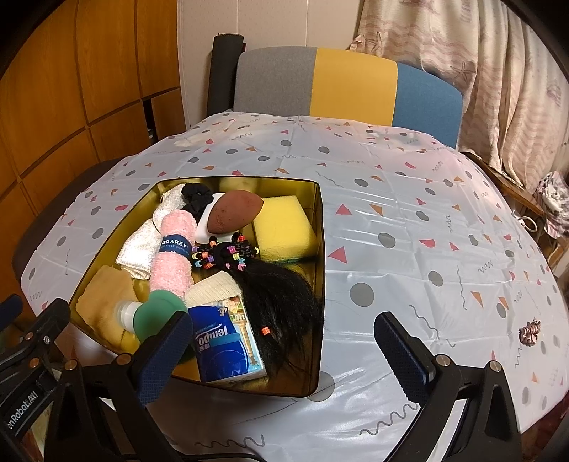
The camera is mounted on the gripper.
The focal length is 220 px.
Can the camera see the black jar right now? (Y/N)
N
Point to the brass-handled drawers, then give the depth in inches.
No brass-handled drawers in view, so I can't say.
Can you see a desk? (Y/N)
Y
